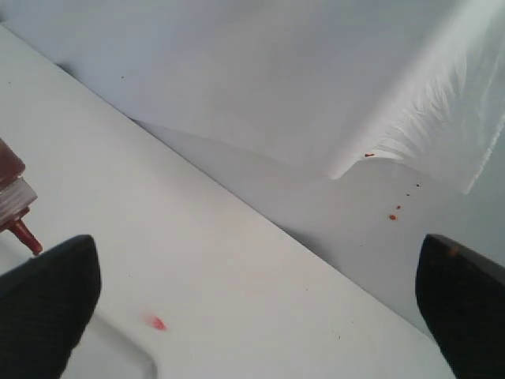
From the viewpoint of this photo, the cap near (12, 198) is 11.1 inches away.
With the gripper as reference, the cap near (12, 198) sits to the left.
